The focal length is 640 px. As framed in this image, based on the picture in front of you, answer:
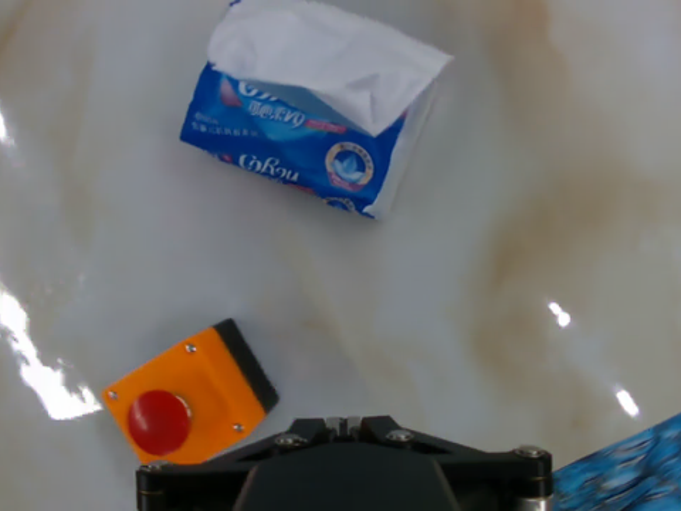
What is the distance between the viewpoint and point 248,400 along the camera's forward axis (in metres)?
0.415

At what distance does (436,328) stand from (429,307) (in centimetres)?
1.5

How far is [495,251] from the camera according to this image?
1.353 ft

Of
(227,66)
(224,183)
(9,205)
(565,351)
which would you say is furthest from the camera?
(9,205)

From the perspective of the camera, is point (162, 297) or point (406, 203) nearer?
point (406, 203)

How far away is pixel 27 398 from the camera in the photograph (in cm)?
50.3

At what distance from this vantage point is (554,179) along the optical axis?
0.401 meters

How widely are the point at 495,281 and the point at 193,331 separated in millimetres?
217

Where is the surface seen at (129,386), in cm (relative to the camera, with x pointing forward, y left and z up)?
(41.0, 13.4, -8.4)

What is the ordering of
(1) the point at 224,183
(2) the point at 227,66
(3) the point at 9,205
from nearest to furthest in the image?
(2) the point at 227,66, (1) the point at 224,183, (3) the point at 9,205

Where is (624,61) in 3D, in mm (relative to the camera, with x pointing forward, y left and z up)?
(386, -171, 116)

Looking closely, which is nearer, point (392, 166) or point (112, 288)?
point (392, 166)

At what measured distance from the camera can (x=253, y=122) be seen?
0.383m

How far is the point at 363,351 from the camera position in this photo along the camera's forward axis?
1.438 feet

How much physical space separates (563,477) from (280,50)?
32.3cm

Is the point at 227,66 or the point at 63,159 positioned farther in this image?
the point at 63,159

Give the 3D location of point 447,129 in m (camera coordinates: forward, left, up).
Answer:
(0.412, -0.069, 0.081)

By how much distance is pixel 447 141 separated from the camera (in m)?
0.413

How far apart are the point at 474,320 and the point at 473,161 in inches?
4.07

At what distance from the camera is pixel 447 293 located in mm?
422

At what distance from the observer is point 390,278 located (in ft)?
1.408

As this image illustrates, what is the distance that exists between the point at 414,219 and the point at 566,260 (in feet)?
0.325

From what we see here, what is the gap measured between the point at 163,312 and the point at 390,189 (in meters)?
0.193
